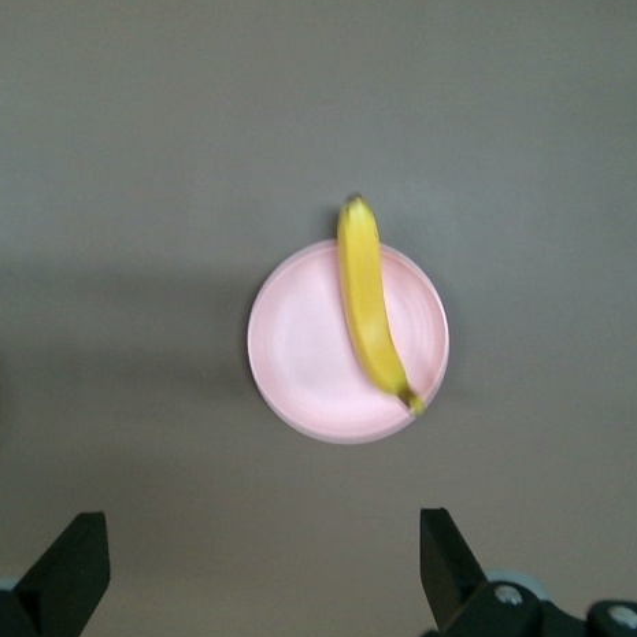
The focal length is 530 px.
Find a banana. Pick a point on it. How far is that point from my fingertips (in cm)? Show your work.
Where the fingertips would meet: pixel (264, 518), depth: about 16.4 cm
Banana: pixel (366, 303), depth: about 50.7 cm
Forward = object depth - fingertip depth = 50.7 - 16.4 = 34.3 cm
Right of the fingertips: about 7.5 cm
Down from the fingertips: about -8.1 cm
Total distance = sqrt(forward^2 + right^2 + down^2) = sqrt(34.3^2 + 7.5^2 + (-8.1)^2) = 36.0 cm
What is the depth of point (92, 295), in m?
0.543
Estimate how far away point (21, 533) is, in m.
0.581
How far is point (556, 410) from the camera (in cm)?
55.1
